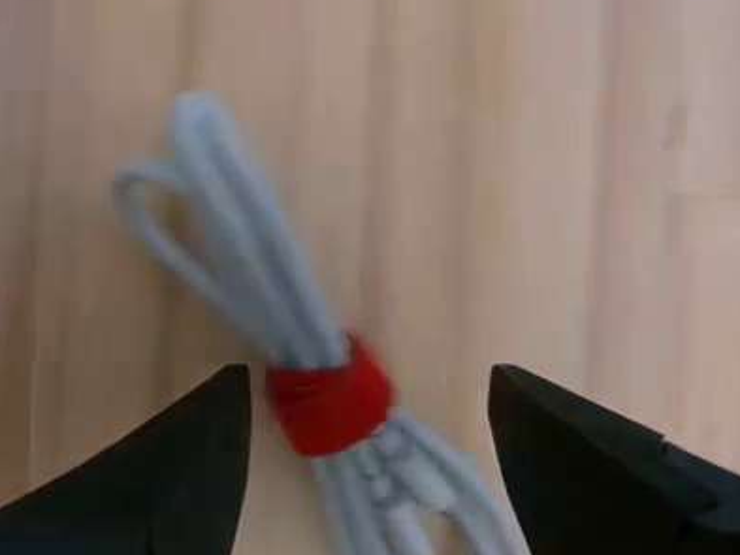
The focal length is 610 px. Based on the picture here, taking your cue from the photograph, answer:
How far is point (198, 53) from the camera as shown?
0.371 ft

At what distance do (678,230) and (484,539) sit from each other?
0.297ft

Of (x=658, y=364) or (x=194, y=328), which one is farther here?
(x=658, y=364)

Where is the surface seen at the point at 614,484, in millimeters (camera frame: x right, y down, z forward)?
(28, 24, 72)

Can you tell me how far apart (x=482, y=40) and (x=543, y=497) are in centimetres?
9.6

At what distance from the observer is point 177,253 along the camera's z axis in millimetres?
111

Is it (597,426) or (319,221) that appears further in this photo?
(319,221)

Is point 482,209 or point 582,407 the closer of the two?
point 582,407

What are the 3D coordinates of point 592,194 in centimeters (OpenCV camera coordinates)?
(5.2, -2.0, 14.9)

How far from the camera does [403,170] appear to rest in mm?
131

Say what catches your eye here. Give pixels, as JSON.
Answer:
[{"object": "red-tied white cable", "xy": [324, 397]}]

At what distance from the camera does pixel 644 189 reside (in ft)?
0.509

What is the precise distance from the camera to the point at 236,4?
115 millimetres

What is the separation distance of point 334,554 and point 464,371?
0.049m

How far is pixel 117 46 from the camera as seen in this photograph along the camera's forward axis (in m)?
0.108

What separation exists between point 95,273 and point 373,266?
0.055 m

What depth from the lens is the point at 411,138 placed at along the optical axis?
0.131 metres

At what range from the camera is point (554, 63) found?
14.3cm
